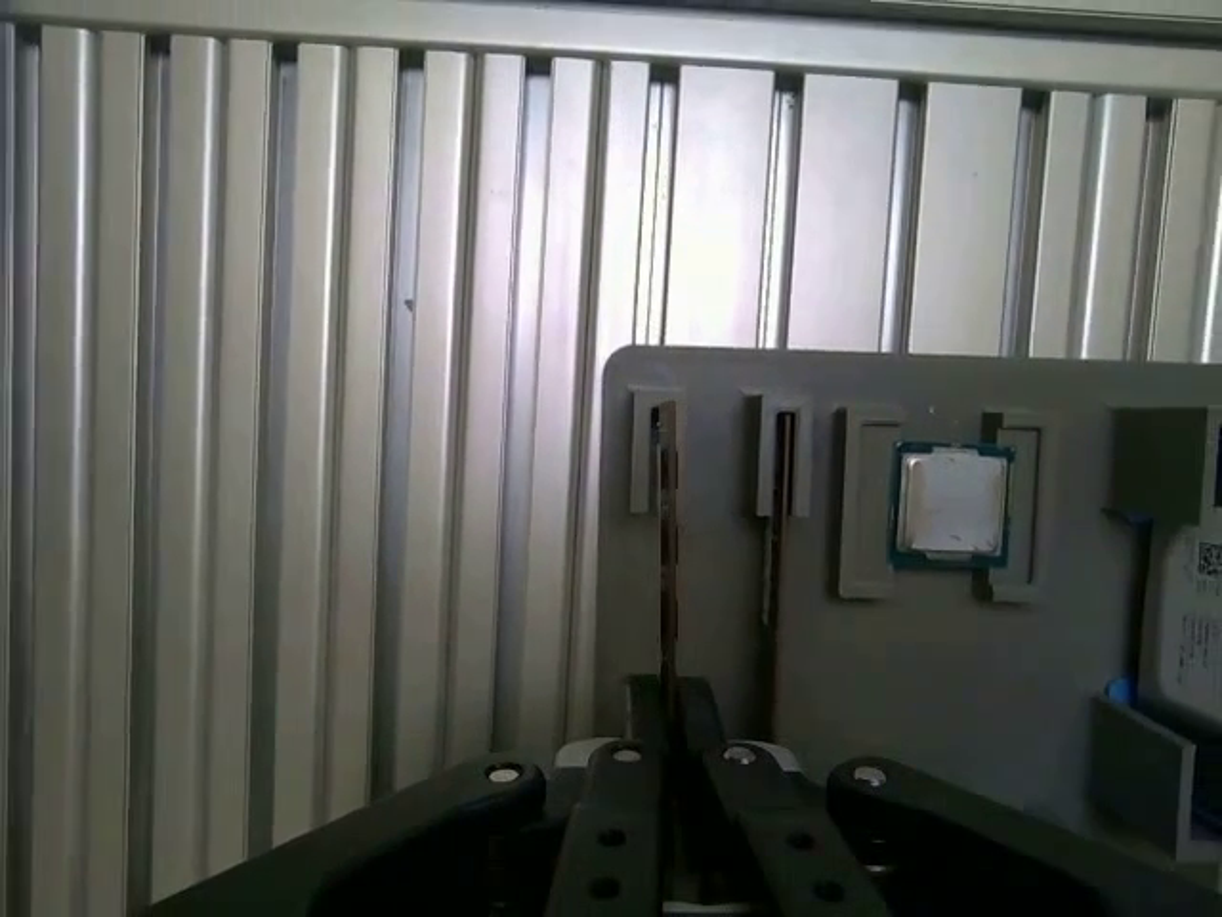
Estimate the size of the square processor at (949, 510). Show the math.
Real span ≈ 3.7 cm
Edges: (947, 566), (953, 446)
Span in the image = √((953 - 947)² + (566 - 446)²) = 120 px
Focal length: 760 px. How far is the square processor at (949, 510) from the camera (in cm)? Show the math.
Distance = focal length × real span / span in the image = 760 × 3.7 / 120 = 23.4 cm
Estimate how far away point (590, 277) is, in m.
0.239
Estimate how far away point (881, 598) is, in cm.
23.8
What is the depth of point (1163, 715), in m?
0.223
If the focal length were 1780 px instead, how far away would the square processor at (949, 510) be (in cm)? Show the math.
Distance = focal length × real span / span in the image = 1780 × 3.7 / 120 = 54.9 cm
